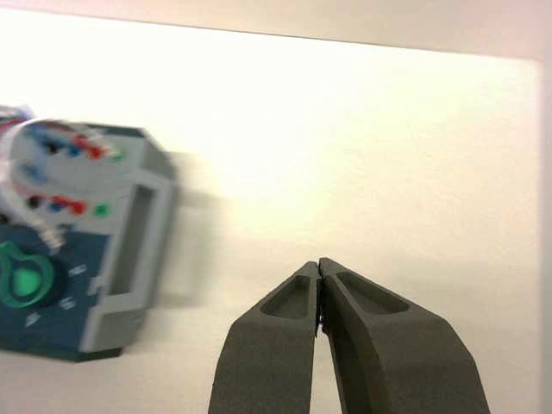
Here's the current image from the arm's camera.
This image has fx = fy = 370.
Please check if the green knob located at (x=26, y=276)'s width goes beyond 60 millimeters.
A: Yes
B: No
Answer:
B: No
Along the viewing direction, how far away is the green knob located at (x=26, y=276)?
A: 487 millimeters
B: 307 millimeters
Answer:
B: 307 millimeters
